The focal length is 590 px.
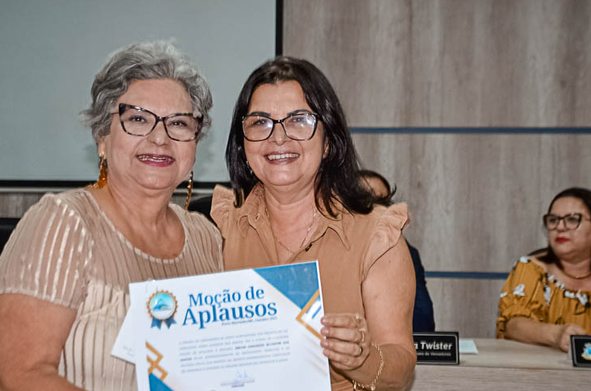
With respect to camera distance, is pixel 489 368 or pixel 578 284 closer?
pixel 489 368

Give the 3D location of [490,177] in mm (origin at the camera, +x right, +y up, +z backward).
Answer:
(1310, 119, -3985)

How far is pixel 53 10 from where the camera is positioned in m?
4.03

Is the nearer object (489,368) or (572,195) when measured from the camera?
(489,368)

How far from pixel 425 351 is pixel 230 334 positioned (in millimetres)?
1155

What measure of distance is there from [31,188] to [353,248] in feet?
10.5

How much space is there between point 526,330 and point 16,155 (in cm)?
332

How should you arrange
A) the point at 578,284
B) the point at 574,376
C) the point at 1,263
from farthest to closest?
the point at 578,284
the point at 574,376
the point at 1,263

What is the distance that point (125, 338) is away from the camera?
41.6 inches

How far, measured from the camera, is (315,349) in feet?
3.59

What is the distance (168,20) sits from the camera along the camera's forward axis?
4.02 metres

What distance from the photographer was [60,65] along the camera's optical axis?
13.2ft

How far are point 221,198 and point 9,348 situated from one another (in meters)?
0.71

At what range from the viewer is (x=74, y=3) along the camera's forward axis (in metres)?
4.03

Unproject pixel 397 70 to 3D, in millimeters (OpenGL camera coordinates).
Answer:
(694, 846, -4020)

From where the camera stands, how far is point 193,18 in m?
4.00

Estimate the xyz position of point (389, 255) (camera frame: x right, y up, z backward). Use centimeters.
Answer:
(22, -14, -137)

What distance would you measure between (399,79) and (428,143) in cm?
48

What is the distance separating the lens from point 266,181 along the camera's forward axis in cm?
144

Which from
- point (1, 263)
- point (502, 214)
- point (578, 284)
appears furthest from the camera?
point (502, 214)

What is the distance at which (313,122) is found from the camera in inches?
56.0

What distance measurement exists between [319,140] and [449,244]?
2.79 metres

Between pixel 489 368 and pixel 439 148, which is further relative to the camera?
pixel 439 148
